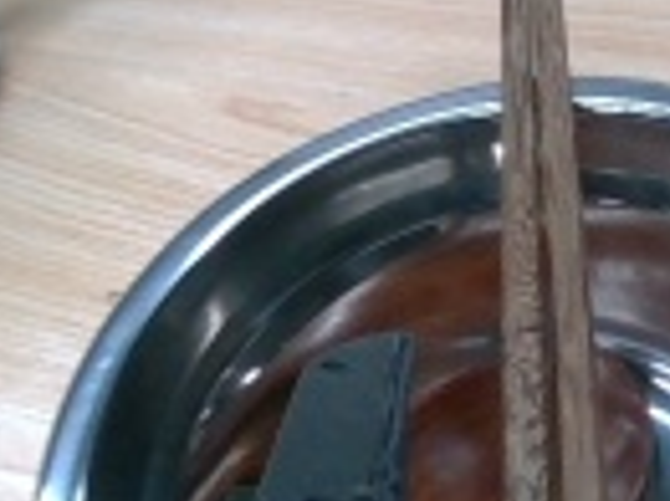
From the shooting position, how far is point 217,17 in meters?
0.306

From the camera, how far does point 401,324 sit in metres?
0.196

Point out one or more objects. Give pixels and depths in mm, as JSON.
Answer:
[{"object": "steel bowl", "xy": [145, 355], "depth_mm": 174}]

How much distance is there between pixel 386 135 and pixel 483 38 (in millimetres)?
96

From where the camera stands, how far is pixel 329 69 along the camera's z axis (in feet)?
0.922

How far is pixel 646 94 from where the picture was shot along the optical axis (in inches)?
7.06

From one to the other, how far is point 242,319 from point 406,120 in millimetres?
43

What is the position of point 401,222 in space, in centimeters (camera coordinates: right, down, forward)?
(1.2, -0.5, 19.4)

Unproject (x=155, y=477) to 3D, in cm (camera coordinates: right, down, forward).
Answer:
(-2.7, 3.5, 17.1)

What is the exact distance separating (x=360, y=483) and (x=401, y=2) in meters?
0.229

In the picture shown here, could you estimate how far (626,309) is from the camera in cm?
18.7

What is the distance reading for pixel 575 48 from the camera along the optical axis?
0.265 m

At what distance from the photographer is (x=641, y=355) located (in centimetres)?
18.7

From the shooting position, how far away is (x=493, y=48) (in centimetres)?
27.2
